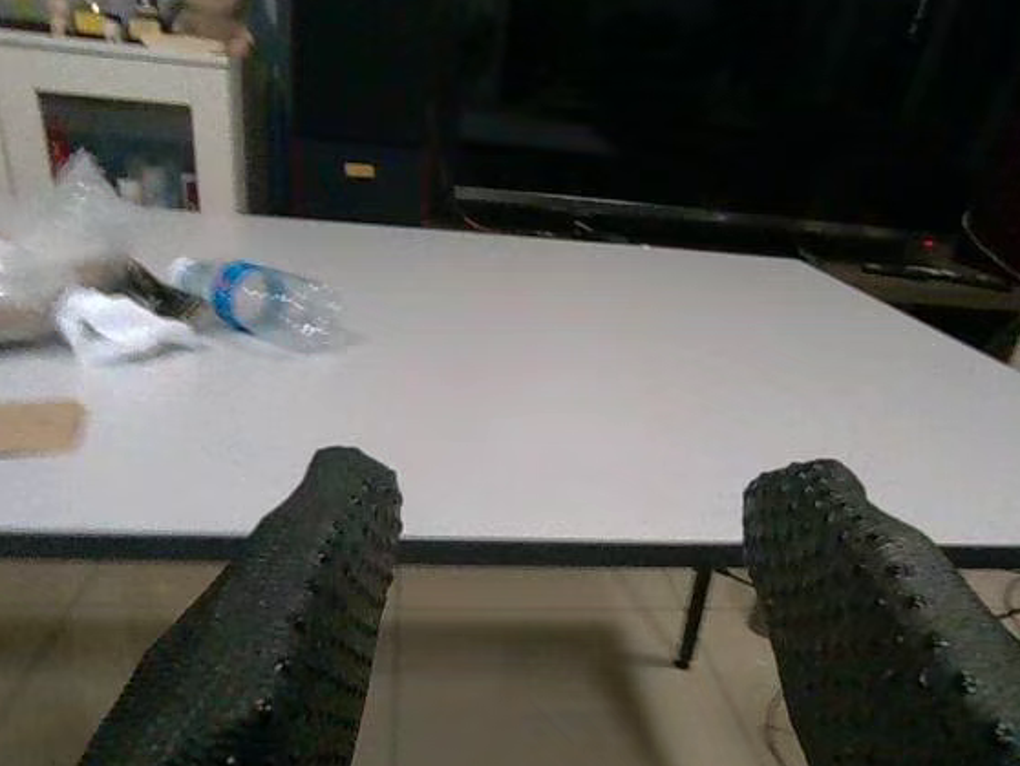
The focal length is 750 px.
How broad is the bottle @ x=289, y=309?
Answer: My estimate is 51 mm.
